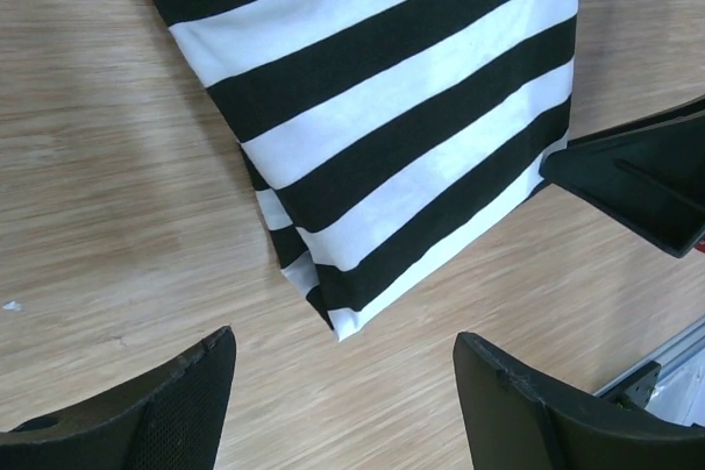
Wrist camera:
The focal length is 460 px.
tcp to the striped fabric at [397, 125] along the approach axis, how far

about 0.084 metres

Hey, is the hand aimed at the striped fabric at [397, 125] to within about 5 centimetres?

yep

